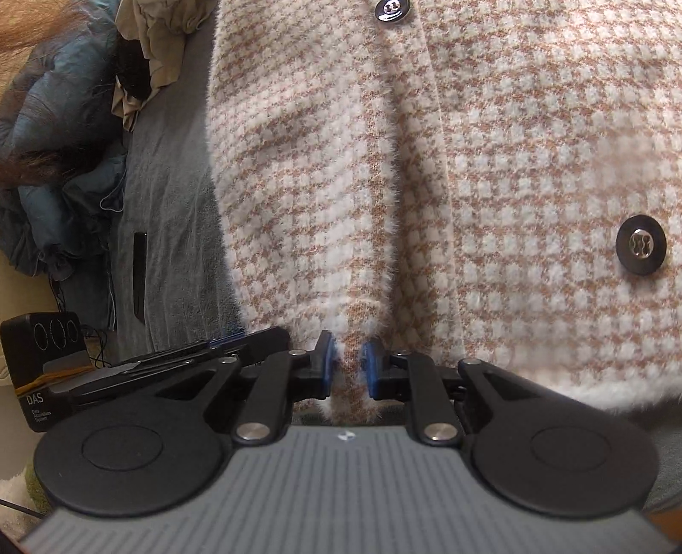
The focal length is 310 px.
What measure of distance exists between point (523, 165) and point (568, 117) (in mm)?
36

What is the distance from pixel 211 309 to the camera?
0.328 meters

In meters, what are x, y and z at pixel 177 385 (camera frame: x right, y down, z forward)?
(-0.046, 0.031, 0.076)

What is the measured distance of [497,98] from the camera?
5.33 inches

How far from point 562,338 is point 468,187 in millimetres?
90

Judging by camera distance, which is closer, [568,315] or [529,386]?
[529,386]

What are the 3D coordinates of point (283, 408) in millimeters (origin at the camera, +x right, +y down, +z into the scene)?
(-14, 32, 69)

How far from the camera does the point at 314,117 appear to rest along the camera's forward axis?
155 millimetres

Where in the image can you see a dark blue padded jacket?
(46, 127)

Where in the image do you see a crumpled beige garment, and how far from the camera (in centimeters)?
[157,38], 33.8 centimeters

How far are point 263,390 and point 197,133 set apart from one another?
0.365 meters

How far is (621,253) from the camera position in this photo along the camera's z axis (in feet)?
0.349

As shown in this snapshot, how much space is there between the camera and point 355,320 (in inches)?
5.18

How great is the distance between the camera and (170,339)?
0.412 m

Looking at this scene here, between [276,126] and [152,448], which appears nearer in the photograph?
[152,448]

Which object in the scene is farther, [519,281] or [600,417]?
[519,281]

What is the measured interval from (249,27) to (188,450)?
0.728 feet

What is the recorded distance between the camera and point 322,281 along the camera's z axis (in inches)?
5.93

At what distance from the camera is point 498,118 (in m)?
0.137
